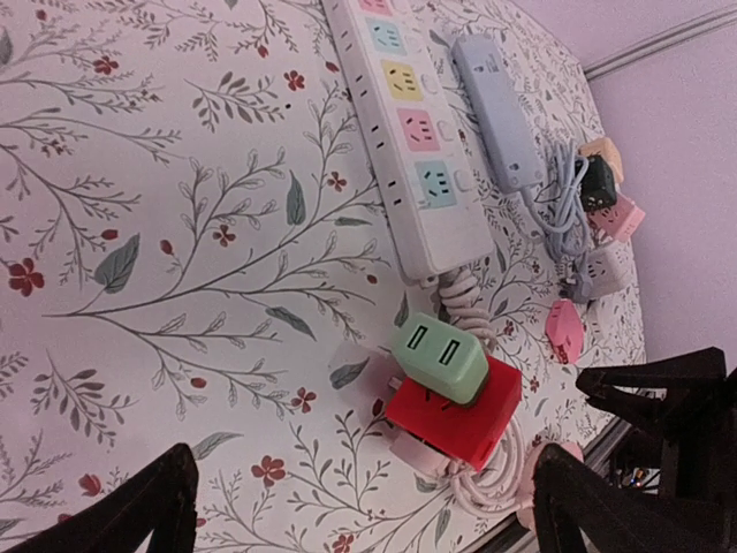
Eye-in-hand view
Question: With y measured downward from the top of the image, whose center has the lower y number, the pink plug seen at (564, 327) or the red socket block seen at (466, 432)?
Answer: the pink plug

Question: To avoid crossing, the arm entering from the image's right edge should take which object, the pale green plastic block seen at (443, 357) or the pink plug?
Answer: the pink plug

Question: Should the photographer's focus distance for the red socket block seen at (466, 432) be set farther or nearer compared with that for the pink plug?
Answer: nearer

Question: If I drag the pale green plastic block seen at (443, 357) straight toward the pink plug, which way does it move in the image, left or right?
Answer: right

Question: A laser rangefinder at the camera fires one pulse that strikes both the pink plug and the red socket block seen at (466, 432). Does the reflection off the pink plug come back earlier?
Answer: no

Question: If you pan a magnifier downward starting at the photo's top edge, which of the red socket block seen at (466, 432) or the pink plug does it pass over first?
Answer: the pink plug

